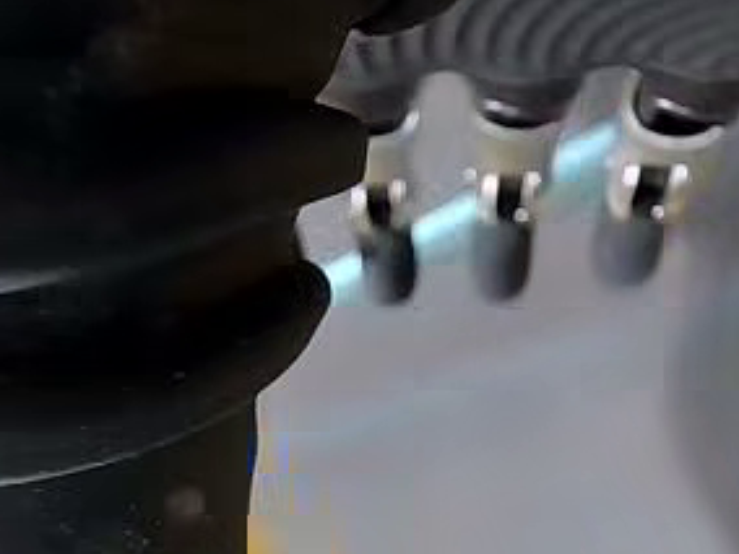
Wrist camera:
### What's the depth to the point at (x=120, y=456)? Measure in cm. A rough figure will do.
That's 7 centimeters.

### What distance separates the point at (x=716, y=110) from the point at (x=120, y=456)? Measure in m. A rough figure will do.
roughly 0.10 meters

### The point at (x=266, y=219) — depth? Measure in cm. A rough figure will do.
7 centimeters.

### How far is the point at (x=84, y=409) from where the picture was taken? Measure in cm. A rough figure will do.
Depth: 6 centimeters.

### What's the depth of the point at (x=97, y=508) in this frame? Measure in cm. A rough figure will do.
Estimated at 7 centimeters.

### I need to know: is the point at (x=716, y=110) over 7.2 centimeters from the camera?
yes

